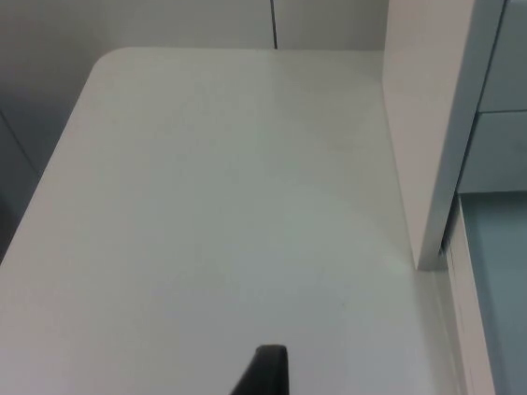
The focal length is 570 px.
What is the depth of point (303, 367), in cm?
42.9
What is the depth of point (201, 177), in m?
0.56
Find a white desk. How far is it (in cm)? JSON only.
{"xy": [206, 224], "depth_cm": 51.9}
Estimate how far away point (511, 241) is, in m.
0.47
